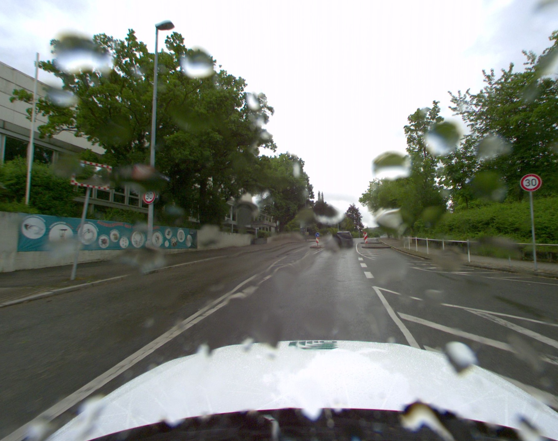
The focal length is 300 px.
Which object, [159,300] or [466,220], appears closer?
[159,300]

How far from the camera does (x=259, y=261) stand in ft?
51.6

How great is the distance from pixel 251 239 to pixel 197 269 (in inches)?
1091

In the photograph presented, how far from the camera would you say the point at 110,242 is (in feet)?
52.3

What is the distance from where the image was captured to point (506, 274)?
943cm

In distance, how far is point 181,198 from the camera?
24.3 metres

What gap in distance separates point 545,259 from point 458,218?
7021mm

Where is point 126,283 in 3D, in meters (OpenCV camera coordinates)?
(-4.48, 1.85, 9.27)

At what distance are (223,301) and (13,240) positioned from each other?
1000cm

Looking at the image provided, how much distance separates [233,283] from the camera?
894 centimetres

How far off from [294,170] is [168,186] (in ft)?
89.7

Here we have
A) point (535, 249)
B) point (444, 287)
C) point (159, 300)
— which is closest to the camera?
point (159, 300)

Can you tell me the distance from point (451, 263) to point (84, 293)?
44.8ft

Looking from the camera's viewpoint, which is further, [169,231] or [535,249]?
[169,231]

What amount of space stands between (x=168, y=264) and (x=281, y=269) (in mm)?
5403

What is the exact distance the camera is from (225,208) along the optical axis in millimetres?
27097

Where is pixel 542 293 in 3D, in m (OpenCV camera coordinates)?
(6.19, 1.70, 6.29)

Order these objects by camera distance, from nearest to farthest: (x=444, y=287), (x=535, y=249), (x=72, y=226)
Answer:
(x=444, y=287)
(x=535, y=249)
(x=72, y=226)

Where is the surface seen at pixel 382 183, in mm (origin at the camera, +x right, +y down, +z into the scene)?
(21160, -7326, 58207)

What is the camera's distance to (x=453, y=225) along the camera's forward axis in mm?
18201

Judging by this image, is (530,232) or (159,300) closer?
(159,300)

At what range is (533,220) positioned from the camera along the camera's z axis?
39.8 ft

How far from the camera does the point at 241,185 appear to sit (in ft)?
97.0
